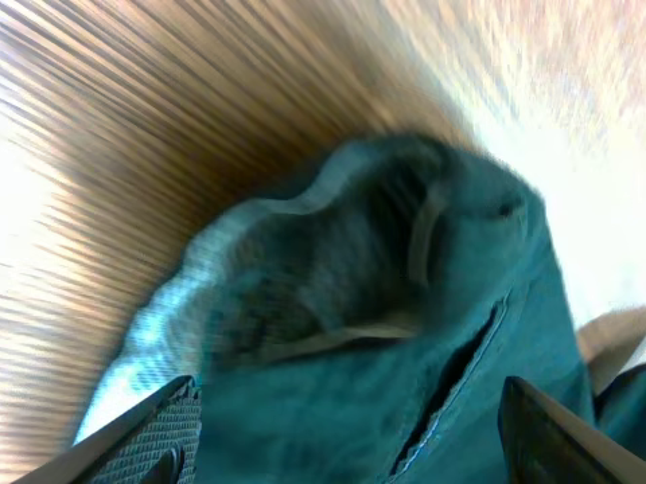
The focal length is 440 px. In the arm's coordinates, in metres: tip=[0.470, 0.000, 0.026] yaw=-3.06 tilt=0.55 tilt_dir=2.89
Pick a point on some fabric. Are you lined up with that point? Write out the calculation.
Fabric: at (360, 301)
Where the gripper would land: (297, 316)
Gap right in the image ≈ 0.017 m
Gap up in the image ≈ -0.001 m
Image right, in the arm's axes = (cos(yaw), sin(yaw)) = (cos(-3.06), sin(-3.06)) = (-0.997, -0.082)
Image up, in the arm's axes = (-sin(yaw), cos(yaw)) = (0.082, -0.997)
Move = gap right · image right + gap up · image up = 0.017 · (-0.997, -0.082) + (-0.001) · (0.082, -0.997) = (-0.017, 0.000) m
New position = tip + move = (0.470, 0.000) + (-0.017, 0.000) = (0.453, 0.000) m
Length of the move = √((-0.017)² + 0.000²) = 0.017 m
Lined up (within 0.02 m)? 0.017 < 0.02, so yes
